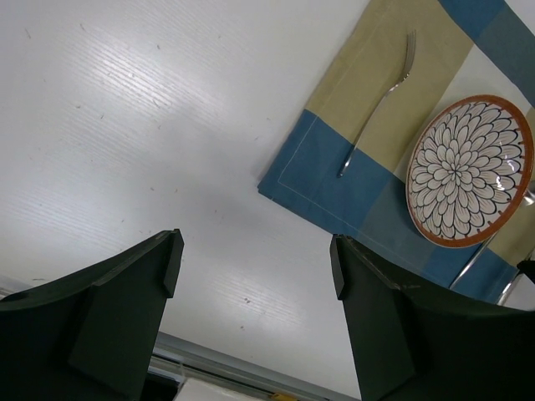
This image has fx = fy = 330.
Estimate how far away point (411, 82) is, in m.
0.411
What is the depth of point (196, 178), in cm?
37.9
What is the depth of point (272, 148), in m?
0.392
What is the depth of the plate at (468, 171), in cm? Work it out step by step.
Actual size ≈ 20.6 cm
Edge pixels: (433, 242), (504, 99)
Size in the image = √((504 - 433)² + (242 - 99)²) = 160 px
Depth = focal length × actual size / size in the image = 330 × 20.6 / 160 = 42.5 cm
